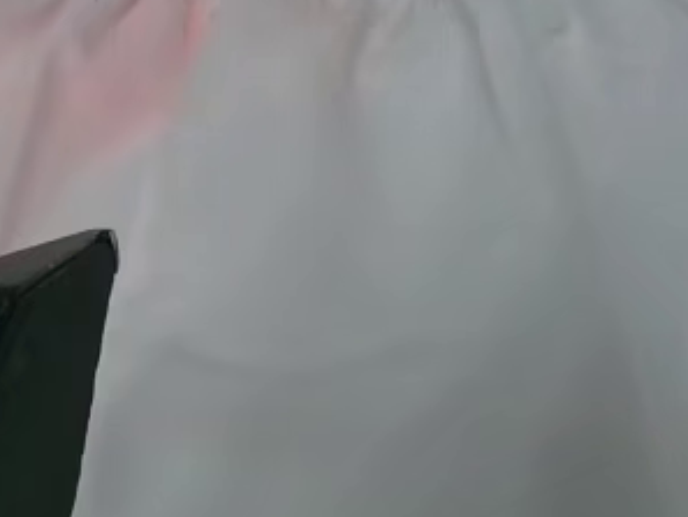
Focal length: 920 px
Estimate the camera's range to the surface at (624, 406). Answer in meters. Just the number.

0.162

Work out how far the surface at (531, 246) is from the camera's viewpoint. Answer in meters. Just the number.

0.178

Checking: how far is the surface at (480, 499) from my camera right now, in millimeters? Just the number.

153

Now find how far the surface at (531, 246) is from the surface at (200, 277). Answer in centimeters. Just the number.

6.5

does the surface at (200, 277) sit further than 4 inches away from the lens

yes

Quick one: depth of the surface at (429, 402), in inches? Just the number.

6.4

